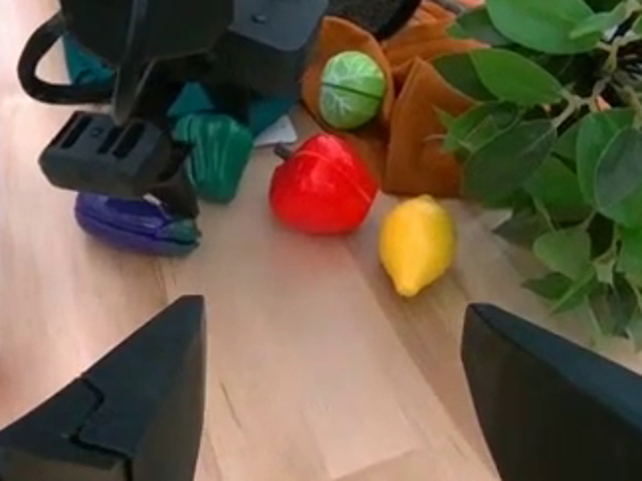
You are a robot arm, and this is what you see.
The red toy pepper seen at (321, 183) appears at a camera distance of 36.9 centimetres.
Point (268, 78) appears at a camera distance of 30.4 centimetres.
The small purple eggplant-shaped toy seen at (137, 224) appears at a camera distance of 35.9 centimetres.
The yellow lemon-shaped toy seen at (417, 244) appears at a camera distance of 35.8 centimetres.
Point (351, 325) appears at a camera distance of 35.7 centimetres.
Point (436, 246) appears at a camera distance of 36.0 centimetres.
